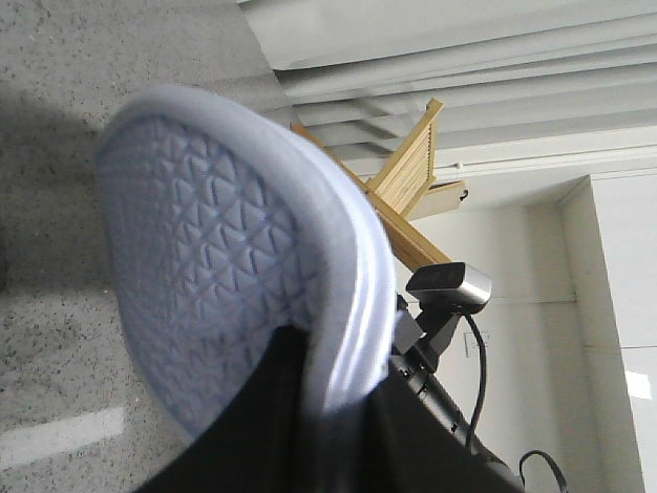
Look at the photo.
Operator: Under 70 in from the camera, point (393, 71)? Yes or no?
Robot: yes
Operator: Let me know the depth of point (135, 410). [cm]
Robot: 37.3 cm
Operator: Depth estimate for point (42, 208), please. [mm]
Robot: 290 mm
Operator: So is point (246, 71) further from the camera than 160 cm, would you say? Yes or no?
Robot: no
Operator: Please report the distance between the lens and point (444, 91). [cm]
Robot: 100.9 cm
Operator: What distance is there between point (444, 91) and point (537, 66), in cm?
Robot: 17.1 cm
